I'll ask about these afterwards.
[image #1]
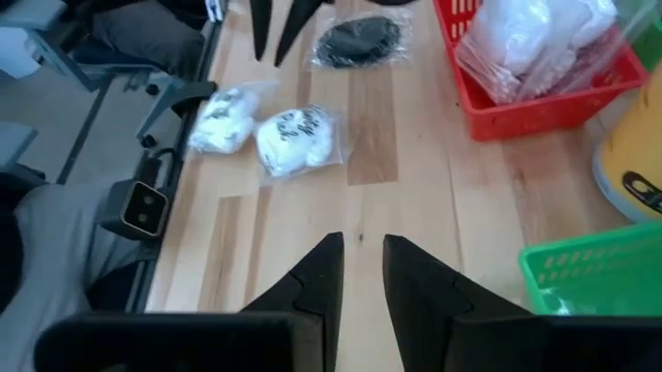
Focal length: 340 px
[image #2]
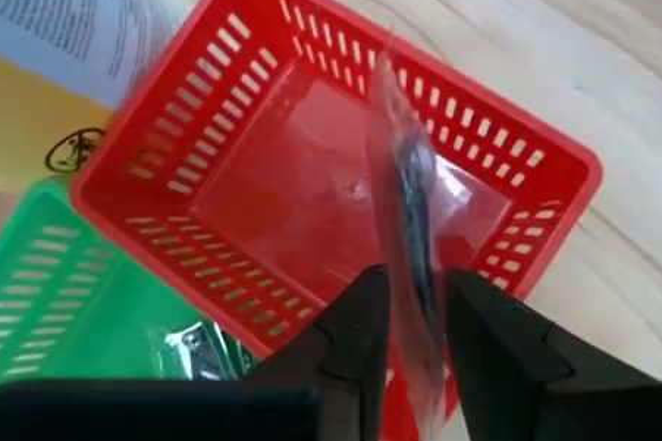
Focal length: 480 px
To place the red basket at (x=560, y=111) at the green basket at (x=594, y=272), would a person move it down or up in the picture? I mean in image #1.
down
